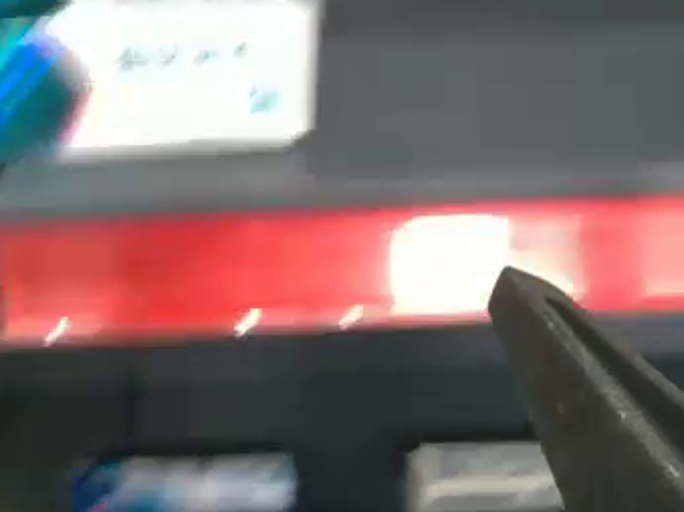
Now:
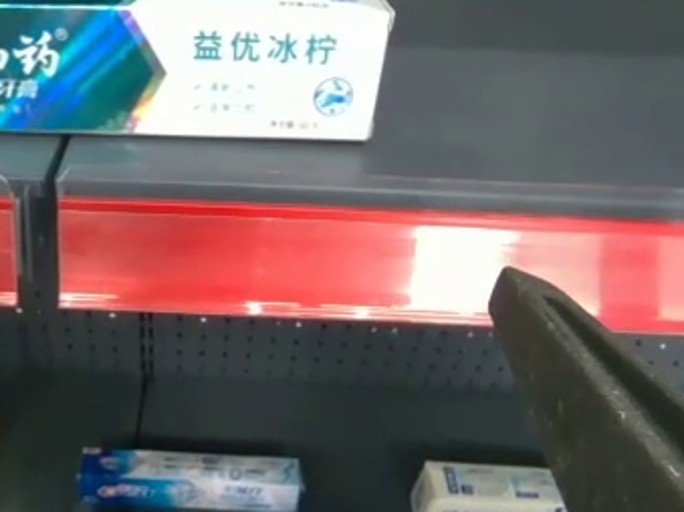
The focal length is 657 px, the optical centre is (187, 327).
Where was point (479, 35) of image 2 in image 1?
[425, 14]
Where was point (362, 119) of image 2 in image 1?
[295, 116]
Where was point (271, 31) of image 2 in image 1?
[192, 36]
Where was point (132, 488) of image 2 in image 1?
[128, 497]
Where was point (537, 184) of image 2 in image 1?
[485, 167]
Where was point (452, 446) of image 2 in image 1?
[444, 428]
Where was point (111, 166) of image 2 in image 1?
[46, 187]
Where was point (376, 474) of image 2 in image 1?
[370, 462]
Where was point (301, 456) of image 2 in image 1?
[294, 450]
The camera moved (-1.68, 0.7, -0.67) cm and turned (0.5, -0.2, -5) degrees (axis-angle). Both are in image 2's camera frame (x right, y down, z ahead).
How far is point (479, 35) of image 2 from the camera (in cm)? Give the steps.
Same point in image 1: (425, 14)
Lens distortion: small
Without the rotation = (425, 14) rotated by (-0.5, 0.2, 5) degrees = (453, 43)
Parallax in x = 453 − 479 = -26 px
Pixels from centre = 453 − 187 = 266 px
Depth = (focal length × move right − pixels from centre × move ahead) / parallax = (657 × (-1.68) − 266 × (-0.67)) / (-26) = (-1103.76 − (-178.22)) / (-26) = -925.54 / (-26) = 35.6 cm
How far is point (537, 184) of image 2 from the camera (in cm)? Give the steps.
Same point in image 1: (485, 167)
Lens distortion: small
Without the rotation = (485, 167) rotated by (-0.5, 0.2, 5) degrees = (500, 199)
Parallax in x = 500 − 537 = -37 px
Pixels from centre = 500 − 187 = 313 px
Depth = (focal length × move right − pixels from centre × move ahead) / parallax = (657 × (-1.68) − 313 × (-0.67)) / (-37) = (-1103.76 − (-209.71)) / (-37) = -894.05 / (-37) = 24.2 cm
